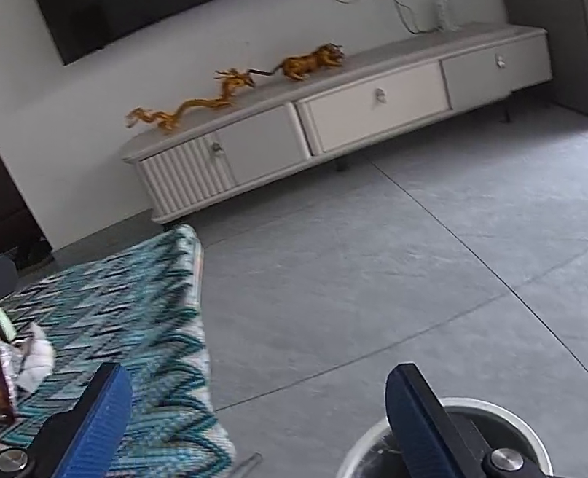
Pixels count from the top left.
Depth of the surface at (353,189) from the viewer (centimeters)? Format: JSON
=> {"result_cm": 164.2}
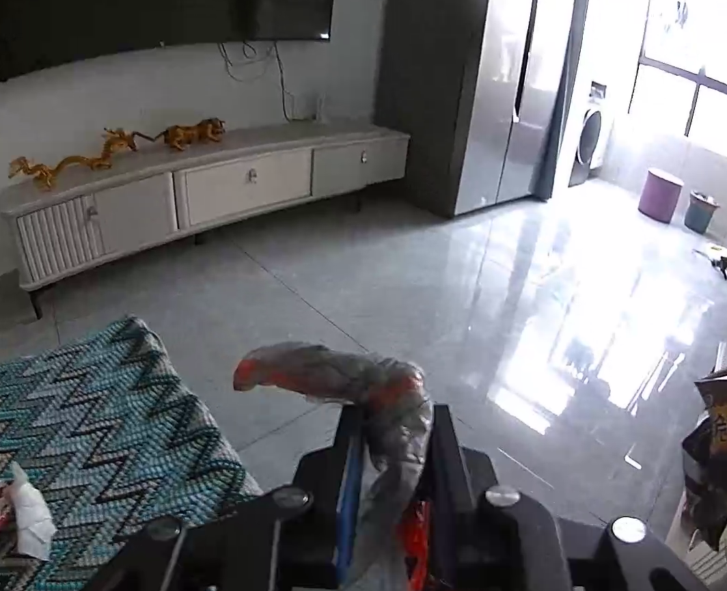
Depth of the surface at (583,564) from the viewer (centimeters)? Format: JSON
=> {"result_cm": 6.0}
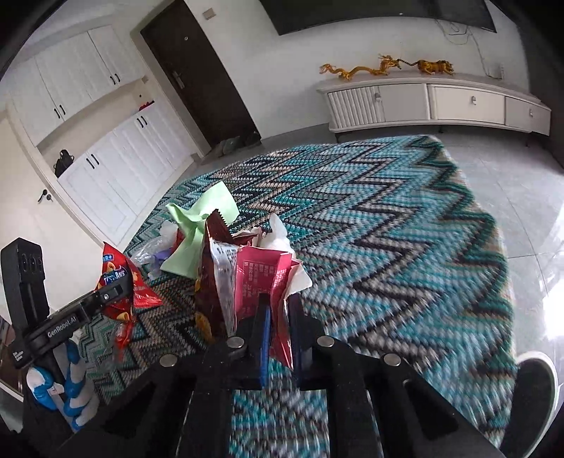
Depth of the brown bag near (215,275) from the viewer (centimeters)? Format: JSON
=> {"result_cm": 13.5}
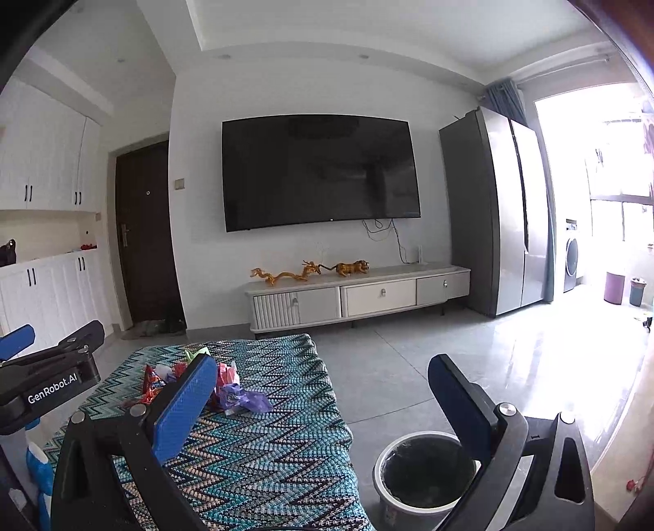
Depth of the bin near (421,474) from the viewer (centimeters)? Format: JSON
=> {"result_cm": 50.1}
